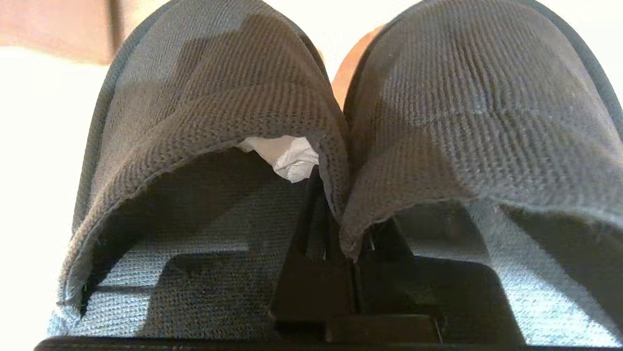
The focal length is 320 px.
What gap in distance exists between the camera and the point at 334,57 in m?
0.25

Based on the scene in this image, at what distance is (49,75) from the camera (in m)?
0.27

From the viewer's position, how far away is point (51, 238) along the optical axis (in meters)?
0.30

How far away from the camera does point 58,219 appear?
296 mm
